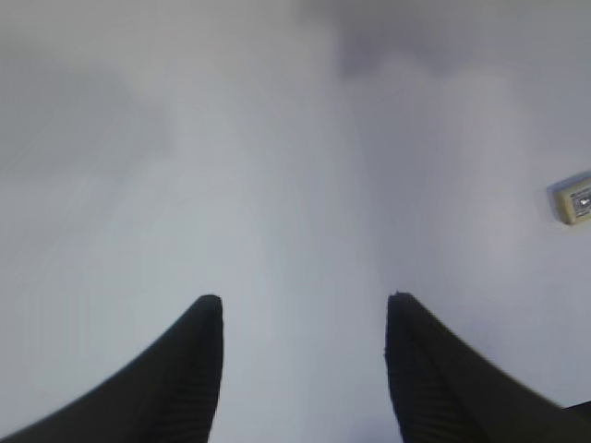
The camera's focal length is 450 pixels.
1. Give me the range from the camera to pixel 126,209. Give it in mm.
About 287 mm
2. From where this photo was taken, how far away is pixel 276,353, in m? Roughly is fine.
About 0.31 m
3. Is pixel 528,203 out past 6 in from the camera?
Yes
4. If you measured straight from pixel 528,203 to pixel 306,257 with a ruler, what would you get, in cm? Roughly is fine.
About 15 cm
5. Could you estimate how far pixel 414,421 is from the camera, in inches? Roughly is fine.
About 4 in
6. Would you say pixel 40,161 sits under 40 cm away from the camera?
Yes
